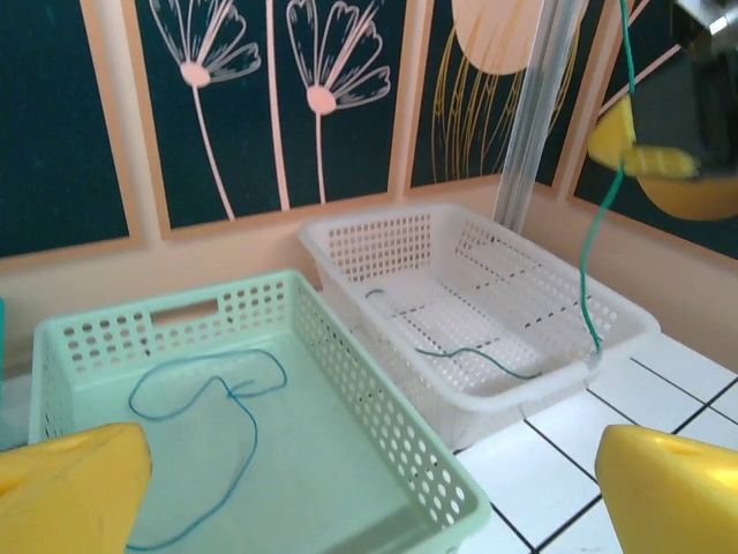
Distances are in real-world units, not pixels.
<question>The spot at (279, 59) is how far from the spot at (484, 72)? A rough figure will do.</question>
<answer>It's about 328 millimeters.</answer>
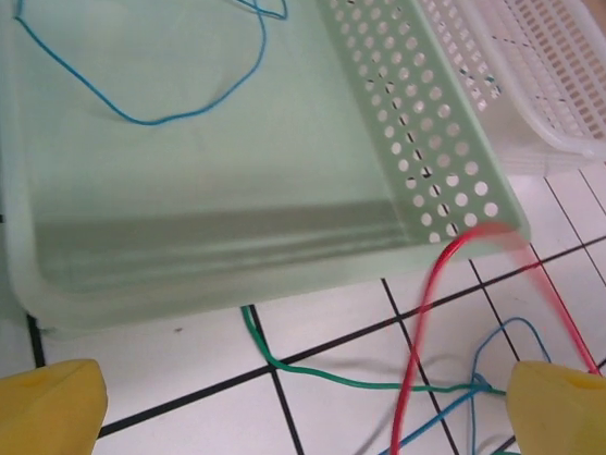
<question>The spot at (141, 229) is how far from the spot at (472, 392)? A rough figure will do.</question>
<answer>It's about 234 millimeters.</answer>
